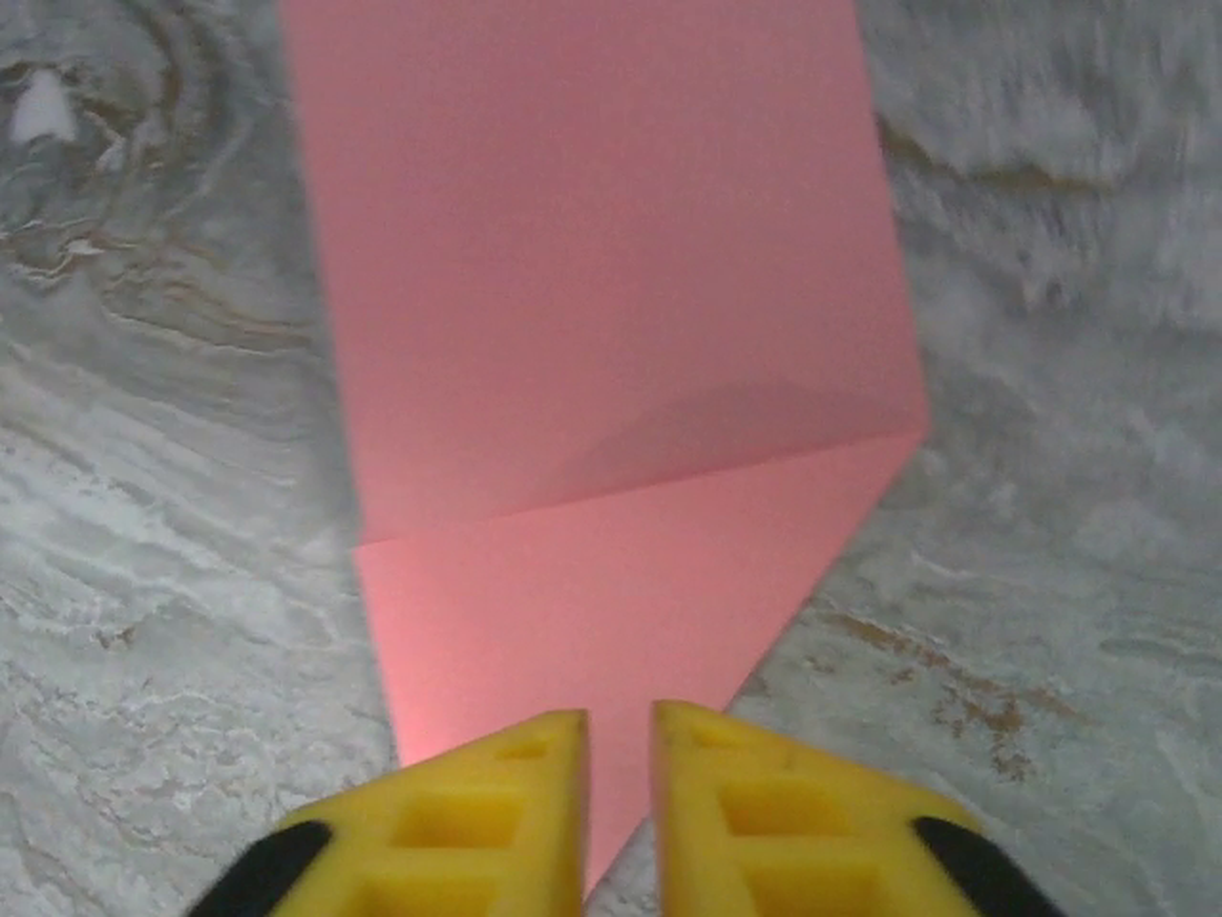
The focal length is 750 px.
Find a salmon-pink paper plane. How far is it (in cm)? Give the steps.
Location: (625, 352)
Opposite edges: (351, 451), (919, 376)
Span in pixels = √((919 − 351)² + (451 − 376)²) = 573 px
Physical span ≈ 10.6 cm
Depth = focal length × physical span / span in pixels = 750 × 10.6 / 573 = 13.9 cm
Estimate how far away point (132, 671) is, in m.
0.168
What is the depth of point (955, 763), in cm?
11.3
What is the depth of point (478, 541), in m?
0.140
